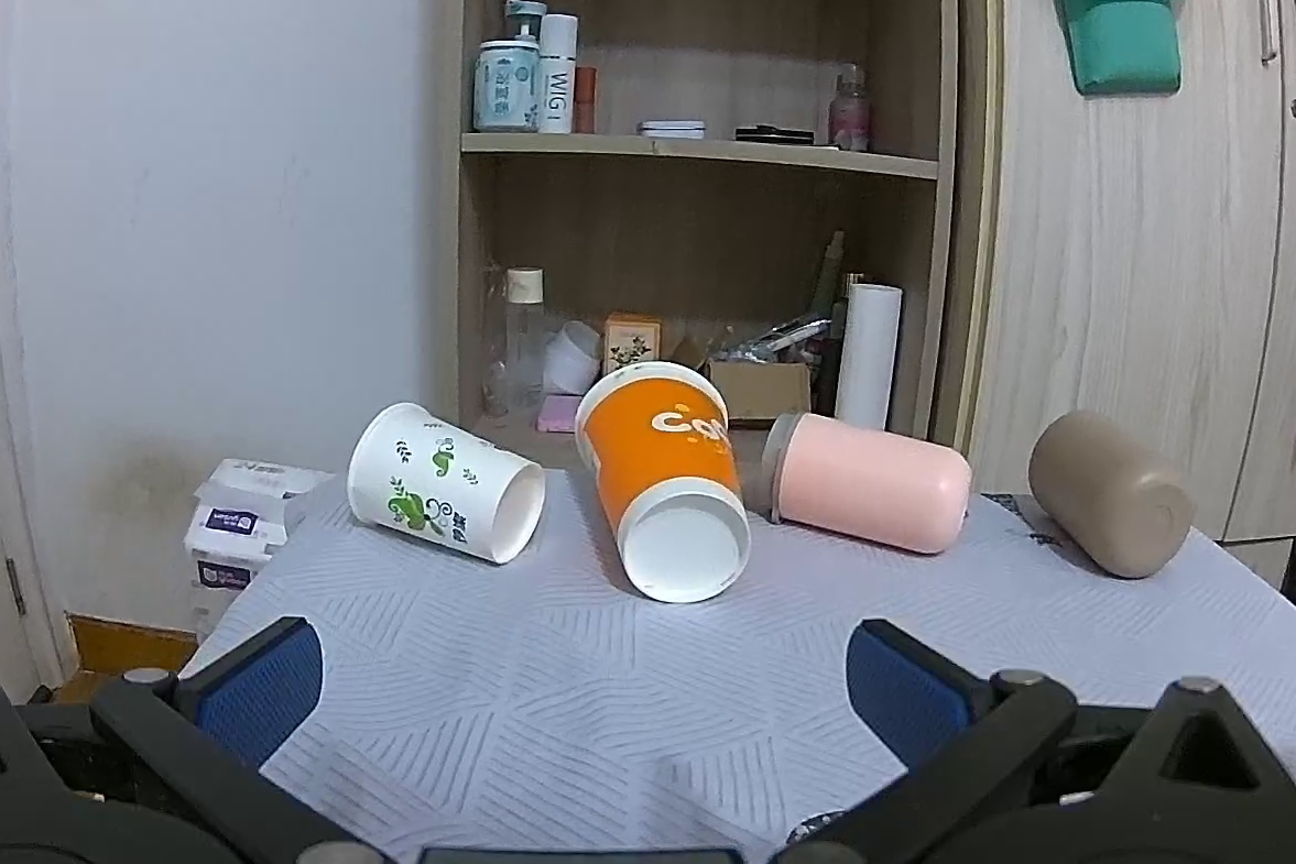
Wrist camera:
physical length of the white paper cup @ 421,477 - 0.104 m
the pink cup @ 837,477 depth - 0.450 m
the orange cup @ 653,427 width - 0.069 m
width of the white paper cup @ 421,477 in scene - 0.060 m
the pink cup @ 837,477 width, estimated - 0.061 m
